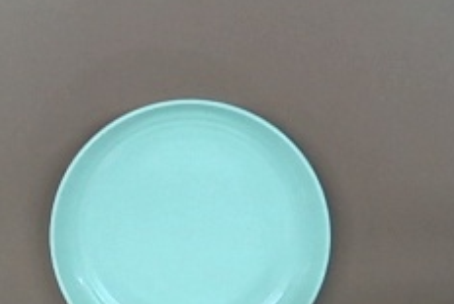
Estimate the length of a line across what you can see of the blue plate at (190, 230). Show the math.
True size ≈ 19.8 cm
Edge pixels: (51, 236), (329, 236)
Apparent size = 329 − 51 = 278 px
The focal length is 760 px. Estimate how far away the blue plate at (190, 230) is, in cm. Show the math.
Distance from the camera = focal length × true size ÷ apparent size = 760 × 19.8 ÷ 278 = 54.1 cm
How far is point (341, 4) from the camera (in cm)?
53.9
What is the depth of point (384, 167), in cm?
55.3
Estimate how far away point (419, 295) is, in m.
0.564
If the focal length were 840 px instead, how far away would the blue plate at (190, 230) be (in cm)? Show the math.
Distance from the camera = focal length × true size ÷ apparent size = 840 × 19.8 ÷ 278 = 59.8 cm
